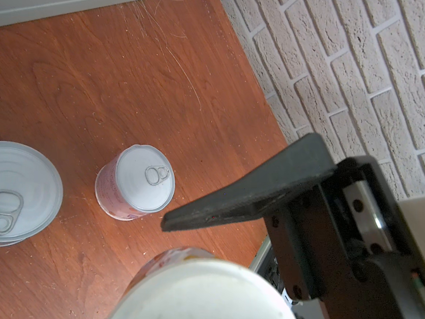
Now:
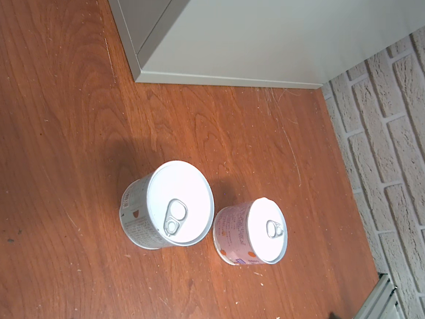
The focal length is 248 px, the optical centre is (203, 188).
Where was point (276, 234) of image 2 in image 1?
[160, 178]
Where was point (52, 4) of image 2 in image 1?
out of view
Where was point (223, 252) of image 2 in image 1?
[112, 213]
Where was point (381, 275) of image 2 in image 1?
hidden
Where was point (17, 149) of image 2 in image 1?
out of view
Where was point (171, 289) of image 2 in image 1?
[56, 271]
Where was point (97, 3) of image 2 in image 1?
out of view
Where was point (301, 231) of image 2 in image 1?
[210, 156]
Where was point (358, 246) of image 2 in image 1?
[277, 149]
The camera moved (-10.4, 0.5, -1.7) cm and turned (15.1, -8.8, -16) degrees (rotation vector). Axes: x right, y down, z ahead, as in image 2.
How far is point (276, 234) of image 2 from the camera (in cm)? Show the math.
Match in image 1: (160, 178)
Lens distortion: small
Corrected for the turn = (160, 178) rotated by (-15.1, 8.8, 16) degrees = (193, 237)
Shift in x = 193 − 276 = -83 px
Pixels from centre = 193 − 203 = -10 px
Depth = (focal length × move right − pixels from centre × move ahead) ÷ shift = (248 × (-10.4) − (-10) × (-1.7)) ÷ (-83) = (-2579.2 − 17) ÷ (-83) = -2596.2 ÷ (-83) = 31.3 cm
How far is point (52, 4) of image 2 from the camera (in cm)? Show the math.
Match in image 1: out of view, so can't triangulate
Estimated depth ≈ 25.9 cm
